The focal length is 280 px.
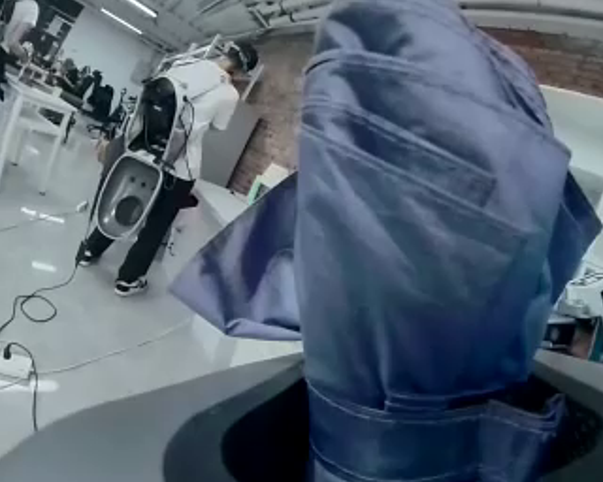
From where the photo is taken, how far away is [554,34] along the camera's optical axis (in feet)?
3.061

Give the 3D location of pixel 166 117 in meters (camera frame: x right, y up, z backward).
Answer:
(-0.700, 0.583, -1.400)

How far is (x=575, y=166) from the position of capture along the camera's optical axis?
2.217 feet

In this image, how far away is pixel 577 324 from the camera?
0.656ft

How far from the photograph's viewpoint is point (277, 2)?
2355 mm

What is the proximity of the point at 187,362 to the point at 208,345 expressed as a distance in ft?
0.617

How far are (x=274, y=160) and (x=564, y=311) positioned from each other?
2416mm

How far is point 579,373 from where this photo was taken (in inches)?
2.05

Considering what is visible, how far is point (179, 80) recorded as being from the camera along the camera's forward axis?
1.336 m

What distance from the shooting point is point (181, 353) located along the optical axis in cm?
155.7

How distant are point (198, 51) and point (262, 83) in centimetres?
82.0

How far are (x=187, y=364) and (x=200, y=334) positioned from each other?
0.272 meters

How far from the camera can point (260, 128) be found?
107.37 inches

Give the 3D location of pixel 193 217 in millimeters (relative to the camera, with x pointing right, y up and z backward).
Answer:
(-762, 155, -2095)

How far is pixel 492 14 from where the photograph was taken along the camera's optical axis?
1.109 meters

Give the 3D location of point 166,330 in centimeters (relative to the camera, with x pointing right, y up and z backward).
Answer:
(-78.5, -50.2, -167.9)
